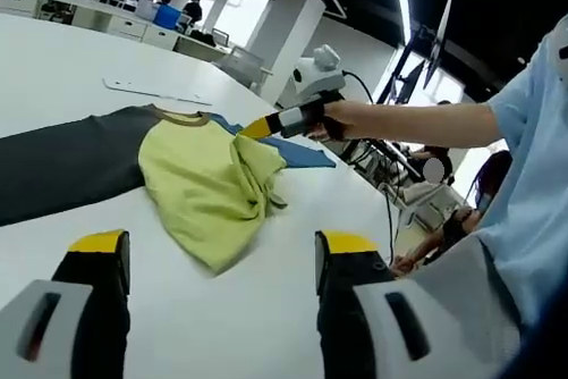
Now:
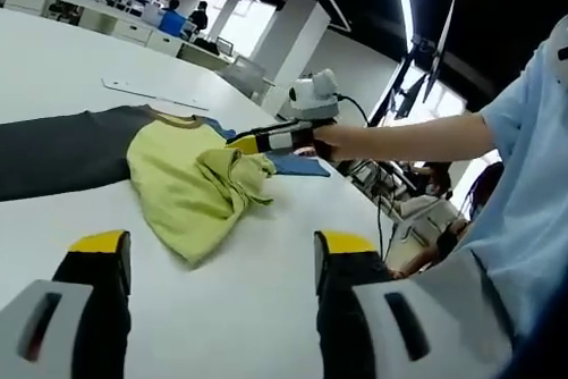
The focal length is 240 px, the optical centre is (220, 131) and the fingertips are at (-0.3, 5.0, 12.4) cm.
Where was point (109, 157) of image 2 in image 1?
[120, 164]
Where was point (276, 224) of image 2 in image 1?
[290, 220]
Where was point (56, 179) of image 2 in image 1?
[67, 193]
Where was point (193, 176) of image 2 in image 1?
[207, 178]
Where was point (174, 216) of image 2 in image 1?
[193, 222]
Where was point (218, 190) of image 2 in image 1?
[235, 190]
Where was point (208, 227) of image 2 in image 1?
[229, 231]
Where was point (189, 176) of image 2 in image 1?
[204, 178]
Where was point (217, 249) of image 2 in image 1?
[240, 254]
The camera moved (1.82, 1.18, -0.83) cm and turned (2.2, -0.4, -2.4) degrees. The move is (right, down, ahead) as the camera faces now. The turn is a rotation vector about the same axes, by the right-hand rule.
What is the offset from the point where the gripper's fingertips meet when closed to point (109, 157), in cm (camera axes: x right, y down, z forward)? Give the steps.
Same point in image 1: (120, 164)
Lens distortion: too large to triangulate
Estimated depth ≈ 27.0 cm
Right of the camera ≈ -13.6 cm
Down from the camera ≈ 3.1 cm
From the fingertips = (right, down, depth) − fingertips = (-13.6, 3.1, 27.0) − (-0.3, 5.0, 12.4) = (-13.3, -1.9, 14.6) cm
Would closing now pinch that exact spot? no
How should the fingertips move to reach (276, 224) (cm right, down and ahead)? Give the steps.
Same point in image 1: (290, 220)
Lens distortion: too large to triangulate
Estimated depth ≈ 32.9 cm
Right of the camera ≈ 8.2 cm
Down from the camera ≈ 13.7 cm
From the fingertips = (right, down, depth) − fingertips = (8.2, 13.7, 32.9) − (-0.3, 5.0, 12.4) = (8.5, 8.7, 20.5) cm
Would closing now pinch that exact spot? no
